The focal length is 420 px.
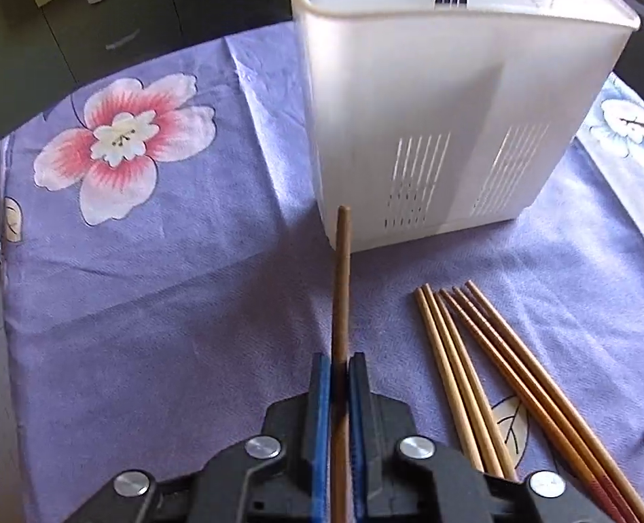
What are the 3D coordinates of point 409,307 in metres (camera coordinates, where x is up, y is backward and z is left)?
(-0.026, -0.229, -0.049)

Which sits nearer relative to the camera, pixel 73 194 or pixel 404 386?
pixel 404 386

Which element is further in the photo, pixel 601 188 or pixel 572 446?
pixel 601 188

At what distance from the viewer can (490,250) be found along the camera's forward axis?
0.796ft

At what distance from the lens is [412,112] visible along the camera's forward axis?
148 millimetres

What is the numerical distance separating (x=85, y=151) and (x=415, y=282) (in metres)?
0.282

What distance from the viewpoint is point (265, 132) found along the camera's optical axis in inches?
11.61

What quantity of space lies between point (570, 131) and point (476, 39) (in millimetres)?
93

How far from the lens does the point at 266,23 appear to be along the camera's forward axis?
5.419ft

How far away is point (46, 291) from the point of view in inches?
9.54

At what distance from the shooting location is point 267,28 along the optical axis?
14.55 inches

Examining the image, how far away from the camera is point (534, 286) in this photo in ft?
0.759

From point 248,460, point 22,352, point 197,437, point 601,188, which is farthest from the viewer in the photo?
point 601,188

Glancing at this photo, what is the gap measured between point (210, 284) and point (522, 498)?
208mm

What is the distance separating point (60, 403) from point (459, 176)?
259mm

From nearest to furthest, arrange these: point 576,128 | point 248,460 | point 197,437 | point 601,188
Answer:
point 248,460, point 576,128, point 197,437, point 601,188

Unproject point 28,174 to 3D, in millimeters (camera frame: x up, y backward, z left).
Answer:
(76, -295, 258)

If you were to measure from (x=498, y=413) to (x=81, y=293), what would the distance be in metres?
0.262

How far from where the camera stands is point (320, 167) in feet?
0.585

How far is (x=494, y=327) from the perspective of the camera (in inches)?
8.69

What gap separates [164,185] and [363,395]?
0.235 m

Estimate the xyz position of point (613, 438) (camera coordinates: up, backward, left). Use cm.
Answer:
(-10.3, -18.3, -16.8)

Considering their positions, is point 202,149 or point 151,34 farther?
point 151,34
